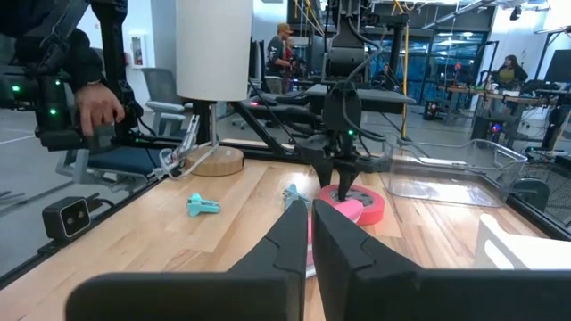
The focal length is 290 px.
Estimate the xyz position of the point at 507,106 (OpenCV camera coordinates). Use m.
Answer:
(3.606, -0.902, 4.603)

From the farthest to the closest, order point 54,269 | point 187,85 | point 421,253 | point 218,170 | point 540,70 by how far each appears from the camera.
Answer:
point 540,70, point 218,170, point 187,85, point 421,253, point 54,269

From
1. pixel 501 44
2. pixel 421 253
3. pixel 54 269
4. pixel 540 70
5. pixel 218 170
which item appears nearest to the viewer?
pixel 54 269

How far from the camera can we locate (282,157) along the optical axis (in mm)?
778

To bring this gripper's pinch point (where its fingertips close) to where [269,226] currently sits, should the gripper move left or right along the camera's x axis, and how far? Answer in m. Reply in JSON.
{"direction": "left", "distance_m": 0.031}

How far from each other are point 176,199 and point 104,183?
134.6 cm

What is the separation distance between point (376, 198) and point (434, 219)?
11.1 cm

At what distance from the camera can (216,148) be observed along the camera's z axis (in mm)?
716

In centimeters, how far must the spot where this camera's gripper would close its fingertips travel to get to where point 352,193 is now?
45.4

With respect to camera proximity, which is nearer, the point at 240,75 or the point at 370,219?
the point at 370,219

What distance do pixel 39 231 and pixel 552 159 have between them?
5450 mm

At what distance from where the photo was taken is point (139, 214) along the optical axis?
478 millimetres

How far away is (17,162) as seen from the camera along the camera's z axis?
115.49 inches

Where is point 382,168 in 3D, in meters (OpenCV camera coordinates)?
(0.174, 0.011, 0.508)

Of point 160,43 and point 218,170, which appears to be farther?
point 160,43

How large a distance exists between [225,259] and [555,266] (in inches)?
16.82

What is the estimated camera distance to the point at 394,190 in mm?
618

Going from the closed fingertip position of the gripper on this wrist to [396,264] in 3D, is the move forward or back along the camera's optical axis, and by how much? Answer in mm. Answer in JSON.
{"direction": "back", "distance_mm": 49}

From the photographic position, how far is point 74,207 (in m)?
0.397

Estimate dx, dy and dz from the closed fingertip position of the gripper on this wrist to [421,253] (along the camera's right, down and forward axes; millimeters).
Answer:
(192, 114, 311)

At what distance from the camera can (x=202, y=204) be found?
490 mm

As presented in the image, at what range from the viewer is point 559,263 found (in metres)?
0.370

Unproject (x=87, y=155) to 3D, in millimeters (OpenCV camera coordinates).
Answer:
(-1000, -36, 1474)

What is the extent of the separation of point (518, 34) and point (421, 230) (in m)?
5.891

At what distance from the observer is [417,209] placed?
1.804 ft

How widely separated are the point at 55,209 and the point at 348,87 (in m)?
0.436

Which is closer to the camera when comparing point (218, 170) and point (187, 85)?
point (187, 85)
